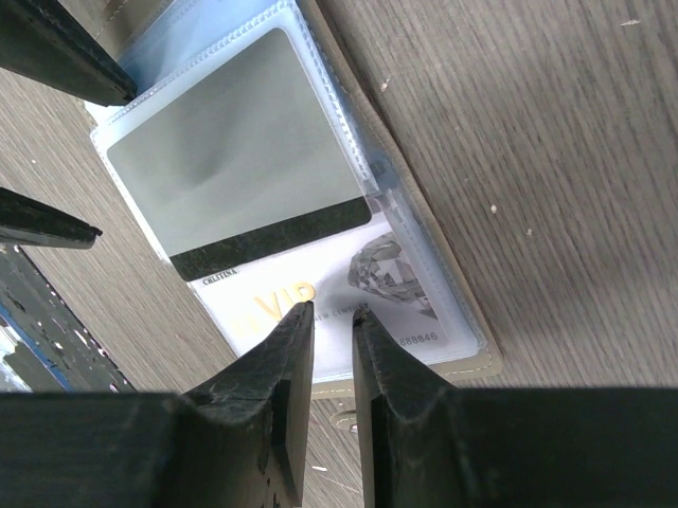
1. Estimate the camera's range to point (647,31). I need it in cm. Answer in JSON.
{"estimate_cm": 9.5}
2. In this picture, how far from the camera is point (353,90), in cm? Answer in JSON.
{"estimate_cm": 12.2}
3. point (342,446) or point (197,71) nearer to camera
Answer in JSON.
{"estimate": "point (197,71)"}
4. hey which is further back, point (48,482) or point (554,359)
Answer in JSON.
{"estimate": "point (554,359)"}
